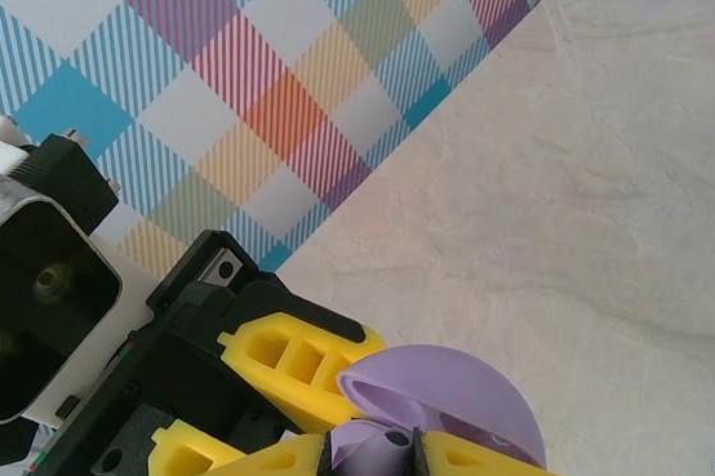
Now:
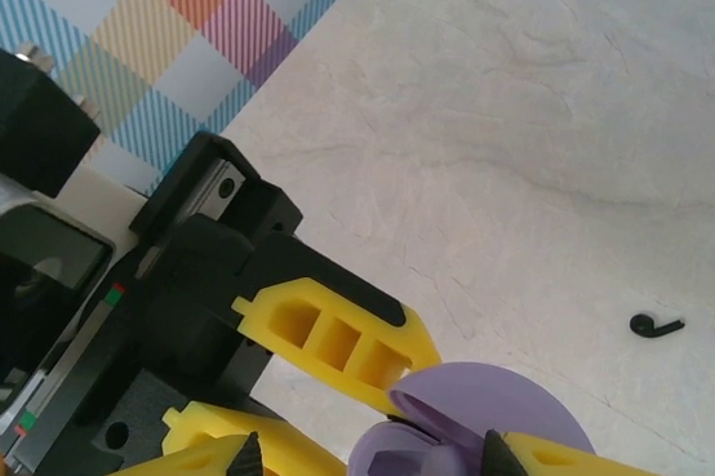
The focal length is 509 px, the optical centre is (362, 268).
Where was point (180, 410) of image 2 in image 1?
moved
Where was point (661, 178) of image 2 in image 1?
out of view
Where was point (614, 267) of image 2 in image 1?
[693, 402]
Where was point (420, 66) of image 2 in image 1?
[485, 196]
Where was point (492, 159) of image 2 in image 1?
[557, 285]
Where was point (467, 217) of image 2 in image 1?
[534, 342]
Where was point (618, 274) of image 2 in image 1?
[698, 410]
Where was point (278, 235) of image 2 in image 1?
moved
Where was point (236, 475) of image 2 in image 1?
on the gripper
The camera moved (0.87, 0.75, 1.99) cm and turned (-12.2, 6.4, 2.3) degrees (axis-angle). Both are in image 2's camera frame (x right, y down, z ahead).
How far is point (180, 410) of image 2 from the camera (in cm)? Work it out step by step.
In image 1: it moved, so can't triangulate
Depth by eye ≈ 11.1 cm
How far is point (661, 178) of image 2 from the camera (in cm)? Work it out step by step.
In image 1: out of view, so can't triangulate
Depth by eye ≈ 38.1 cm
